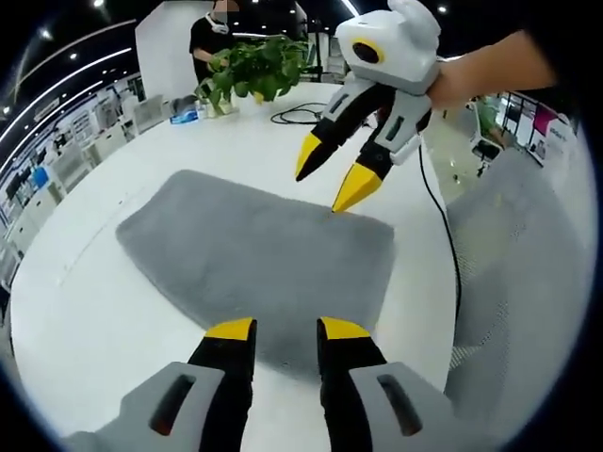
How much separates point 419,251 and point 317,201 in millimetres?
155

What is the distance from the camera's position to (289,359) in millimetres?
143

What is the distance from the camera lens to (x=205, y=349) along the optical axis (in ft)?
0.230

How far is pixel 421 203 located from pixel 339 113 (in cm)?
20.6

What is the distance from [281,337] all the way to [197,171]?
1.113ft

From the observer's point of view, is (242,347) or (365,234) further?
(365,234)

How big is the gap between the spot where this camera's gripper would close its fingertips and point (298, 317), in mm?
55

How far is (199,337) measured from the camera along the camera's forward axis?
15.5 centimetres

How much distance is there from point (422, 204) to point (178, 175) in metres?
0.456

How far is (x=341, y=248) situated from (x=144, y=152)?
69.2 cm

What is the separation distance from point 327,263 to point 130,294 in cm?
24.7

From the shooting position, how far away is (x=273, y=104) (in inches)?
27.98

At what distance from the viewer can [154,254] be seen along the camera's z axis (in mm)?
217

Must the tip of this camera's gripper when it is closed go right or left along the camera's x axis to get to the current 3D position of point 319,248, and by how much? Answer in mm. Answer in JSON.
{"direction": "right", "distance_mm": 31}

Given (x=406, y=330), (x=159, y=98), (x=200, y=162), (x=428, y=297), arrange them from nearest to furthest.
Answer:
(x=406, y=330) → (x=428, y=297) → (x=200, y=162) → (x=159, y=98)

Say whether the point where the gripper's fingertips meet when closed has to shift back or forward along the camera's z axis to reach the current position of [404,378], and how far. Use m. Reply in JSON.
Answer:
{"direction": "back", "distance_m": 0.077}

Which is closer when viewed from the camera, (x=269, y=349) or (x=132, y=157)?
(x=269, y=349)

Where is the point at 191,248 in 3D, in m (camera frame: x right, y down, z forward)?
(-0.129, 0.023, 0.226)

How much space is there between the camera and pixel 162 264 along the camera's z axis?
208 millimetres

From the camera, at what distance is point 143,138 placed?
63.6 cm

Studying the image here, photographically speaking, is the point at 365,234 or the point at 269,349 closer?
the point at 269,349

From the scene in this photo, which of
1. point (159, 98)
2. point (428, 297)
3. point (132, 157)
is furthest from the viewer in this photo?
point (159, 98)

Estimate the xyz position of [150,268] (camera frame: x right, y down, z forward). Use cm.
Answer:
(-18.3, 4.9, 20.2)

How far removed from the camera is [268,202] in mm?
278

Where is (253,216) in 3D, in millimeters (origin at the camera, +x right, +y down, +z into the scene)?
(-54, -18, 262)

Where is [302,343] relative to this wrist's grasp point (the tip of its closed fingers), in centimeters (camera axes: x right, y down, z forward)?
(0.9, 4.7, 2.8)

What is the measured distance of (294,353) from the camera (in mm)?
146
